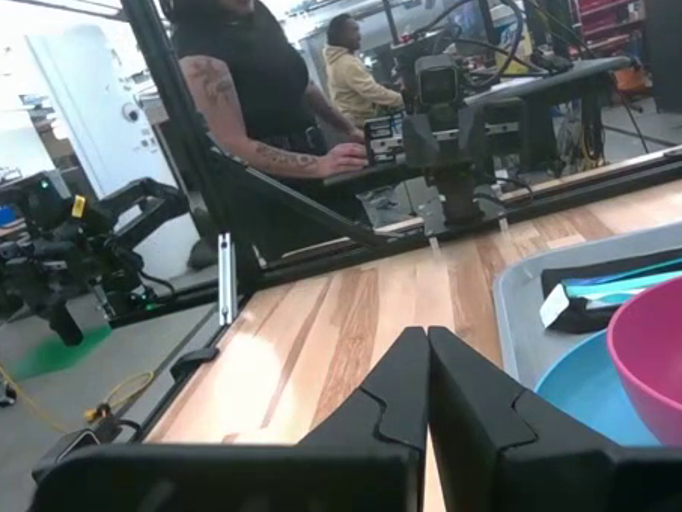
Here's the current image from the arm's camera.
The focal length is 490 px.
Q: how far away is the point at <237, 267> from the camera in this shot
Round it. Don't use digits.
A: Eighty-two centimetres.
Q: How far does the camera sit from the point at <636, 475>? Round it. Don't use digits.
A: Three centimetres.
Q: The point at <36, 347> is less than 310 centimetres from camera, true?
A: No.
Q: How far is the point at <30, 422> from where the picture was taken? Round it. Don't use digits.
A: Two hundred eighty-five centimetres.
